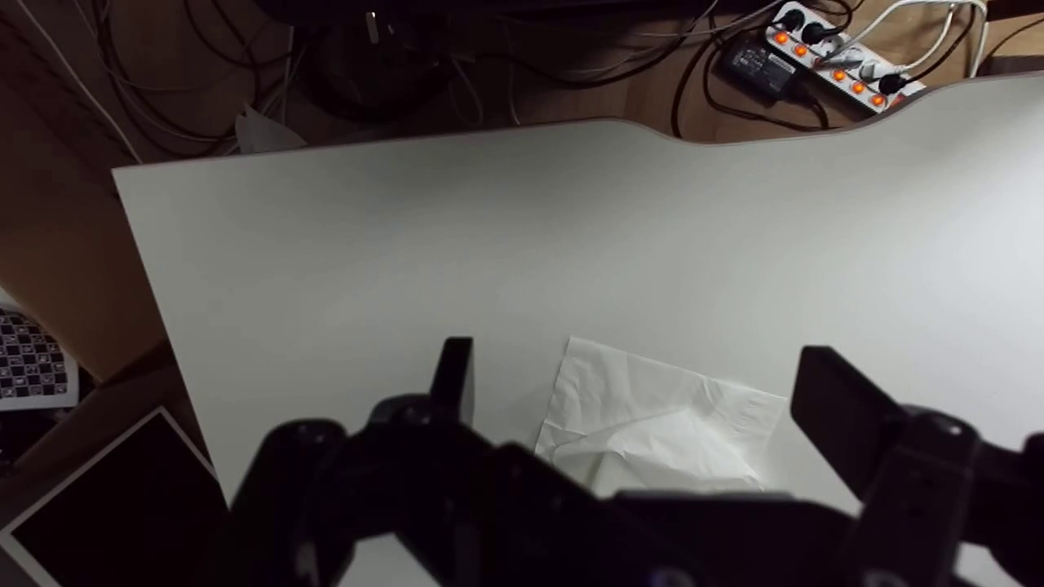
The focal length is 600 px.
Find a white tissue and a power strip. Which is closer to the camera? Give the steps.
White tissue: pixel (654, 426), depth ~ 57.5 cm
Power strip: pixel (842, 74), depth ~ 123.1 cm
Compare the depths: 57.5 < 123.1
Closer to the camera: white tissue
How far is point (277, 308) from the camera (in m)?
0.609
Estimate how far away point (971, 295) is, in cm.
51.9
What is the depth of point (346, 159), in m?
0.547
